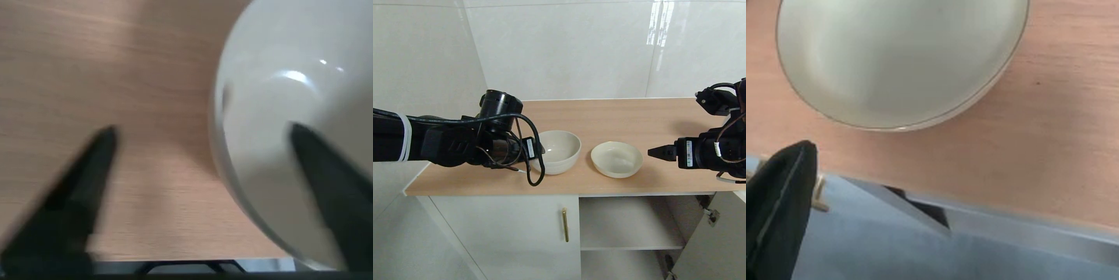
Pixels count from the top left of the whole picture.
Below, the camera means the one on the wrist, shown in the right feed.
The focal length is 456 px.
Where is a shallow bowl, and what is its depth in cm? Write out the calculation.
Position in the image: (903, 17)
Edge pixels: (777, 25), (1025, 25)
Size in the image = 1025 - 777 = 248 px
True size ~ 13.3 cm
Distance from the camera = focal length * true size / size in the image = 456 * 13.3 / 248 = 24.5 cm
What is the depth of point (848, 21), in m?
0.25
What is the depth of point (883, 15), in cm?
25.0
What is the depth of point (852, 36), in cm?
25.1
